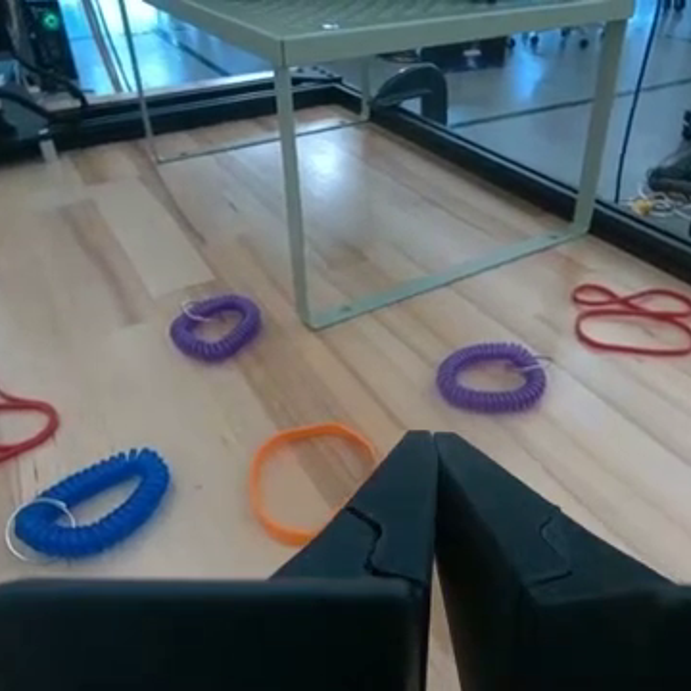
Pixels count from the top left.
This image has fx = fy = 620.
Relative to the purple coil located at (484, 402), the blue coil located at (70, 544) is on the left in the image.
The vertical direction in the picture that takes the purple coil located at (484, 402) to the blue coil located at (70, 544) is down.
